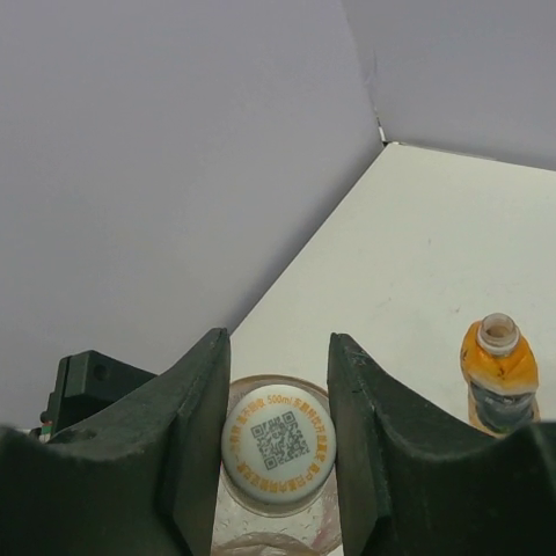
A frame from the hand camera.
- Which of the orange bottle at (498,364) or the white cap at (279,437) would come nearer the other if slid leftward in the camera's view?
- The orange bottle.
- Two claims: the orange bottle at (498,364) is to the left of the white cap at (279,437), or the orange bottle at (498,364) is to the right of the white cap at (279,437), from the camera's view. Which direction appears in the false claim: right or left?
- Left.
